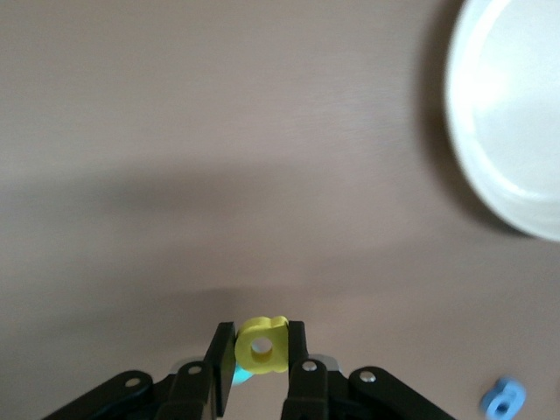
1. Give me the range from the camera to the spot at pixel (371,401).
Along the camera's viewing axis, the spot at pixel (371,401) is 9.9cm out.
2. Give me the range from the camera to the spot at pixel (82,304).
Along the camera's viewing axis, the spot at pixel (82,304) is 22.4cm out.
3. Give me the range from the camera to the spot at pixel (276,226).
Along the camera's viewing axis, the spot at pixel (276,226) is 22.6cm out.
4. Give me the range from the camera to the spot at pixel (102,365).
Along the camera's viewing axis, the spot at pixel (102,365) is 23.3cm out.
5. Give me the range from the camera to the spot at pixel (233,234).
Along the camera's viewing axis, the spot at pixel (233,234) is 22.4cm out.
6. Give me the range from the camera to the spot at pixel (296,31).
Along the camera's viewing axis, the spot at pixel (296,31) is 20.3cm out.
